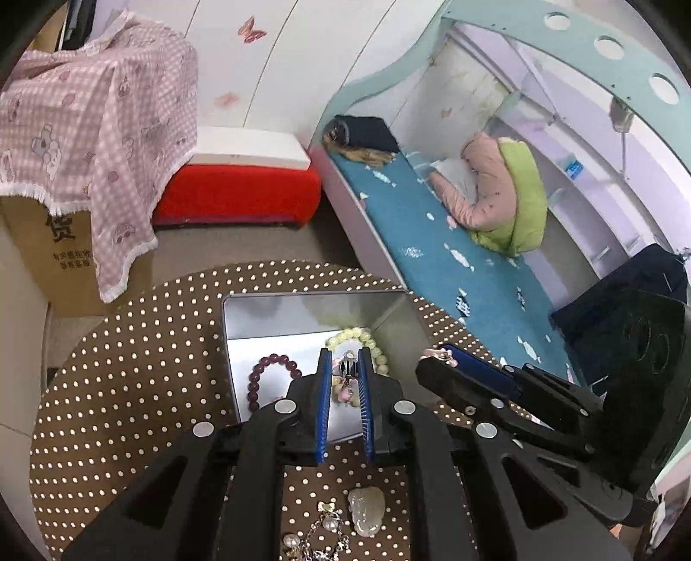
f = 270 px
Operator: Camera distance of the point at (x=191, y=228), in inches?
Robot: About 41.8 in
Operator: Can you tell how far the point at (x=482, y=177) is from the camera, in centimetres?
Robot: About 117.5 cm
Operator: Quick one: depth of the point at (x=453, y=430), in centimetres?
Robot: About 7.2 cm
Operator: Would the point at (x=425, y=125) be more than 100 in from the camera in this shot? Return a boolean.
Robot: False
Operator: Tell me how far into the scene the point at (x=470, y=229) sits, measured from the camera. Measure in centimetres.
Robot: About 126.2 cm
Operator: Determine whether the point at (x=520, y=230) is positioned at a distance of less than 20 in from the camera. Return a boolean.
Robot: False
